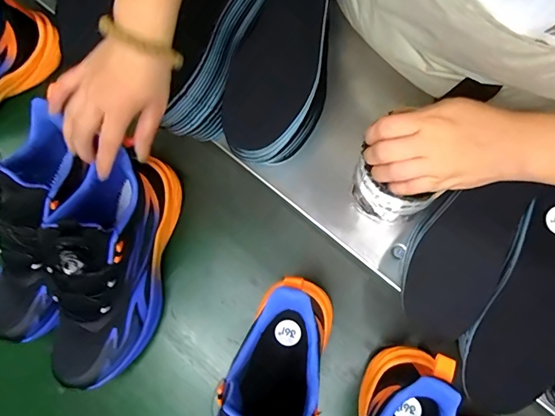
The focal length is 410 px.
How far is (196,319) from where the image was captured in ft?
1.554

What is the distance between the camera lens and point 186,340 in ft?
1.552

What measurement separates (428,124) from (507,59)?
0.072 meters

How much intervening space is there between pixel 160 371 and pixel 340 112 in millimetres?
392

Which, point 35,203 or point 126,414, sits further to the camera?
point 126,414

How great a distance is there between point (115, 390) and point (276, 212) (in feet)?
0.909

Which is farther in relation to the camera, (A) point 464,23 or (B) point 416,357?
(B) point 416,357

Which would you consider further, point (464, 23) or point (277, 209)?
point (277, 209)

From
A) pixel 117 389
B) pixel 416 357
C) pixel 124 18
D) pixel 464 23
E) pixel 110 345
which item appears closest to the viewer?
pixel 464 23

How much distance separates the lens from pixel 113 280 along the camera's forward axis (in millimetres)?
405

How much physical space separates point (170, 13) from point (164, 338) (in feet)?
1.121

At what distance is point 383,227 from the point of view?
17.78 inches

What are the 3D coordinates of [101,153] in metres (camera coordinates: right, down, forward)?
(-0.156, -0.049, 0.369)

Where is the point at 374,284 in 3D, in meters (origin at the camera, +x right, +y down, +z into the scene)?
(0.110, 0.086, 0.461)

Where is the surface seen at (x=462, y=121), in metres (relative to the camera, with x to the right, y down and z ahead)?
(0.137, -0.064, 0.299)

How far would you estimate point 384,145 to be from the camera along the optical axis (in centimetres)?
31.4

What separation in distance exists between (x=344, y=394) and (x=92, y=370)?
268 millimetres

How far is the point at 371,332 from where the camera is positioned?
1.483 feet

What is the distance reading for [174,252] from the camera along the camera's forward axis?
48.9 centimetres

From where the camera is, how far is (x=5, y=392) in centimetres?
50.5

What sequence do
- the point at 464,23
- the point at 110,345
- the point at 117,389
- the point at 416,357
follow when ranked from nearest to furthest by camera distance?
the point at 464,23
the point at 416,357
the point at 110,345
the point at 117,389

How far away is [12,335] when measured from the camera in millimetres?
446

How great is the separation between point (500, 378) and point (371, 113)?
339 millimetres
